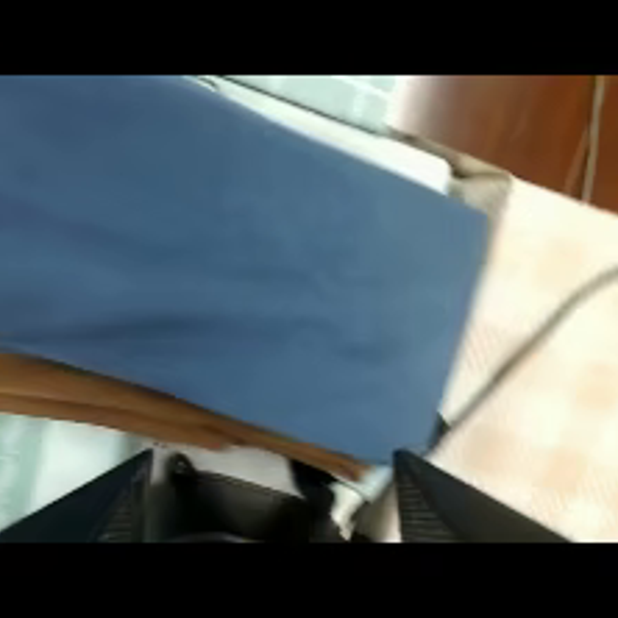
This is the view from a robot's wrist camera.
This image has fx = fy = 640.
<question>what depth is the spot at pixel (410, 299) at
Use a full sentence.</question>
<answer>Looking through the camera, the spot at pixel (410, 299) is about 15.5 inches away.</answer>
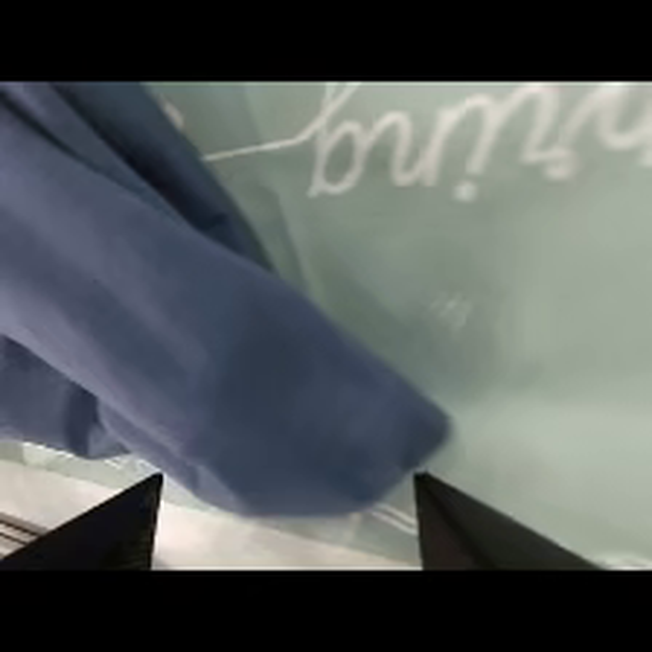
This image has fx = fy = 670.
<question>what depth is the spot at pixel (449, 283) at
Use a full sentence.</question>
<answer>Looking through the camera, the spot at pixel (449, 283) is about 6.7 inches away.</answer>
